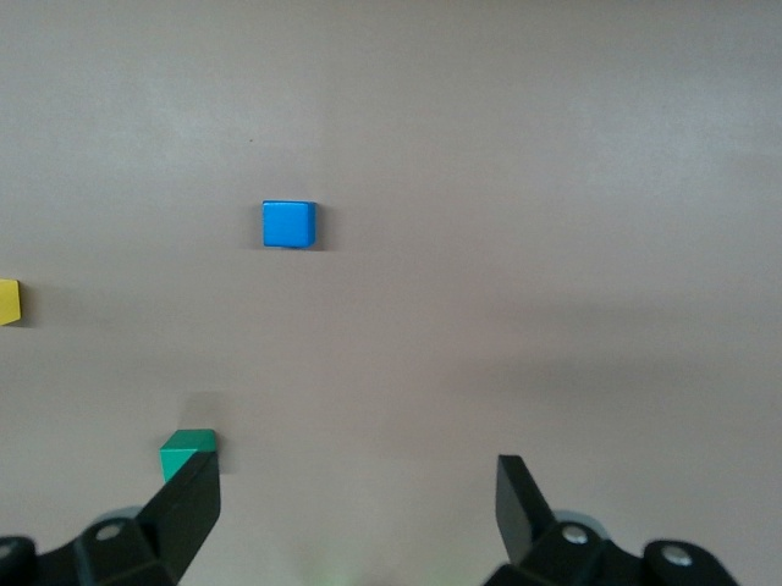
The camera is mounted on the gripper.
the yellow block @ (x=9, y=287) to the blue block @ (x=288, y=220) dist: 14.2 inches
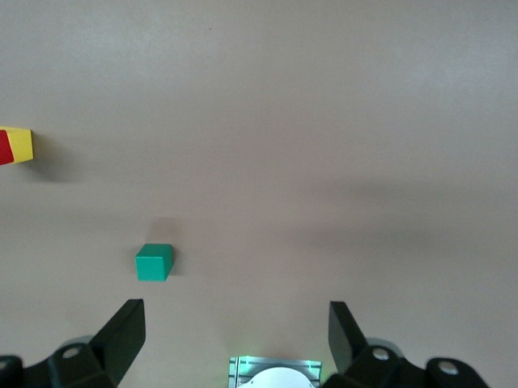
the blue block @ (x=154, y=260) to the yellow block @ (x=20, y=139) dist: 11.2 inches
